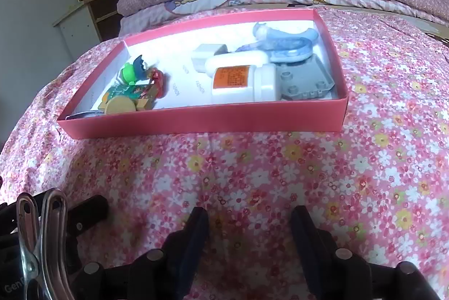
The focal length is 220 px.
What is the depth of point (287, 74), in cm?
18.3
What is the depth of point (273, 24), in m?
0.244
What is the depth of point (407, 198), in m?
0.116
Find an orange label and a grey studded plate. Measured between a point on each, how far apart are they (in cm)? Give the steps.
Orange label: at (240, 83), depth ~ 13.7 cm
Grey studded plate: at (305, 83), depth ~ 17.5 cm
Difference in the image plane ~ 5.4 cm
Depth difference = 17.5 - 13.7 = 3.8 cm
Total distance = sqrt(difference in the image plane**2 + depth difference**2) = sqrt(5.4**2 + 3.8**2) = 6.6 cm
